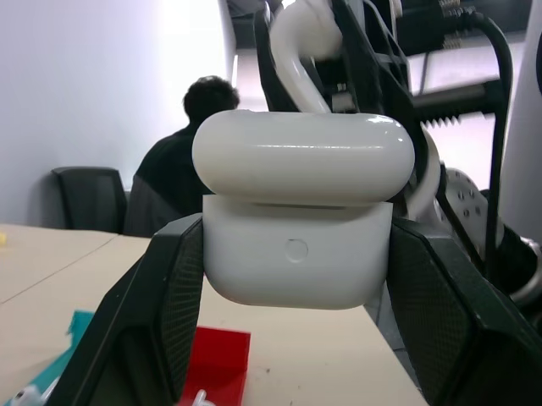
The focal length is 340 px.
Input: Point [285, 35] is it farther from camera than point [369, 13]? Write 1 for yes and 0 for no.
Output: 0
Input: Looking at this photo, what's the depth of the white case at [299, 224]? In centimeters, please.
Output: 8.5 centimetres
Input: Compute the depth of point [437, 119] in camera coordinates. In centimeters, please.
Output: 14.1 centimetres
